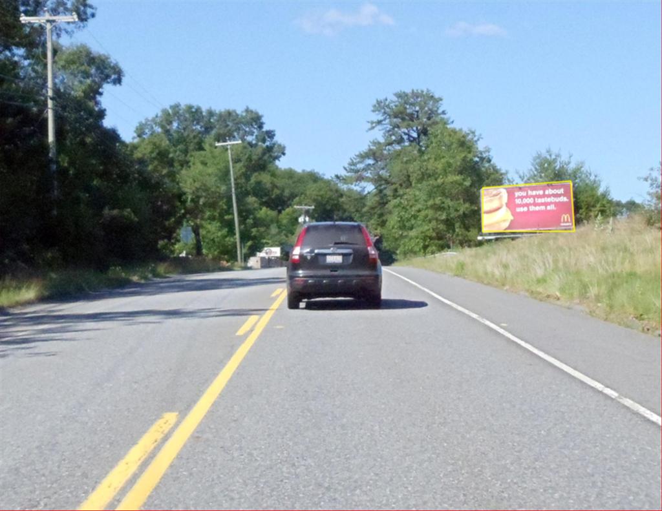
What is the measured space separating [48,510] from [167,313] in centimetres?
1278

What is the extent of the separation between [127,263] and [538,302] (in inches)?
1137

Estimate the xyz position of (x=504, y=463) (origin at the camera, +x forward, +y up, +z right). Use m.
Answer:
(6.75, -1.50, 1.25)

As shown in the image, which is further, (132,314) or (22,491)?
(132,314)

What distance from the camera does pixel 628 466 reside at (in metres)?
6.64

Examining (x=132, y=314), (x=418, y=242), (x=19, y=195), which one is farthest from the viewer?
(x=418, y=242)

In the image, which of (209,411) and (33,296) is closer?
(209,411)

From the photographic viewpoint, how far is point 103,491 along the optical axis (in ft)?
20.4

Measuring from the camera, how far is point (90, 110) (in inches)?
1783

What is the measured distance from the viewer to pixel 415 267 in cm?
5172

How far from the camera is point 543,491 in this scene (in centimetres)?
610

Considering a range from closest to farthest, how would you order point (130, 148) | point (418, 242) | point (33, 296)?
point (33, 296), point (130, 148), point (418, 242)

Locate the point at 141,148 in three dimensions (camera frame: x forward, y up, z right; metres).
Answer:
(59.44, 6.82, -12.05)

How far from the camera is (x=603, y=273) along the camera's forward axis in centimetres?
2014

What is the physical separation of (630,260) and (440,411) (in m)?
13.6

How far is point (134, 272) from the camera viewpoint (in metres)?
39.7

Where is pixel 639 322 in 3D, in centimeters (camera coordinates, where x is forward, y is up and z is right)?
(1505, -107, 497)

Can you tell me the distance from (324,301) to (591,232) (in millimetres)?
19130

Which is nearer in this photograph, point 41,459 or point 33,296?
point 41,459

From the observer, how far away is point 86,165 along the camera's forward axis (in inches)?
1625

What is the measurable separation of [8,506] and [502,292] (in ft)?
62.3

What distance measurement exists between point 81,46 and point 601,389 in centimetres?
5804

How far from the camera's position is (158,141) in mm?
61812
